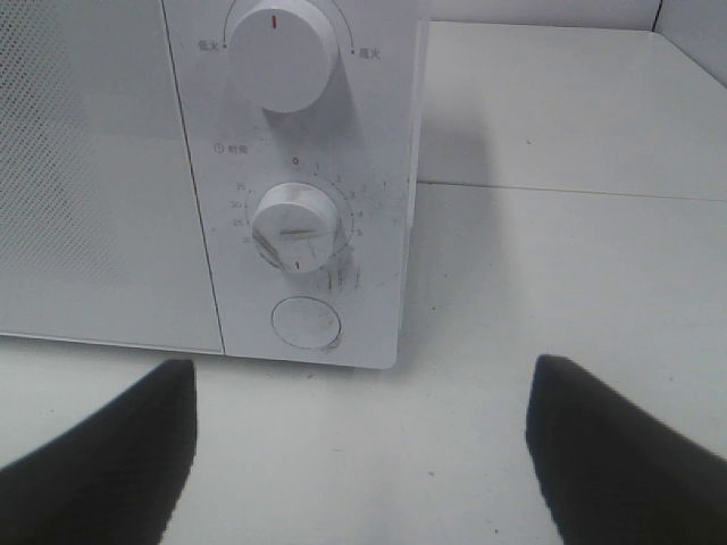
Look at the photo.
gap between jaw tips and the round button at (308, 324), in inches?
about 6.7 in
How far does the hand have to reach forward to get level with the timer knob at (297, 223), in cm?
about 12.1 cm
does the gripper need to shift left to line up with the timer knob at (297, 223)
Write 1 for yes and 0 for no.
1
